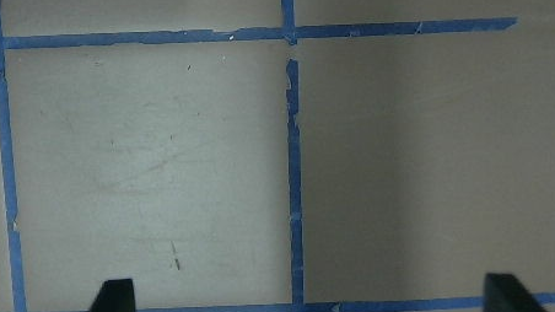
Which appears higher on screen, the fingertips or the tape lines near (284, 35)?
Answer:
The tape lines near (284, 35)
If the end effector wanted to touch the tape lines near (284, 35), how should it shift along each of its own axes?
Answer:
Right: 0.5cm, then up: 6.4cm, then forward: 31.5cm
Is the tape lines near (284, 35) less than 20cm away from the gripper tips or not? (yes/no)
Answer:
No
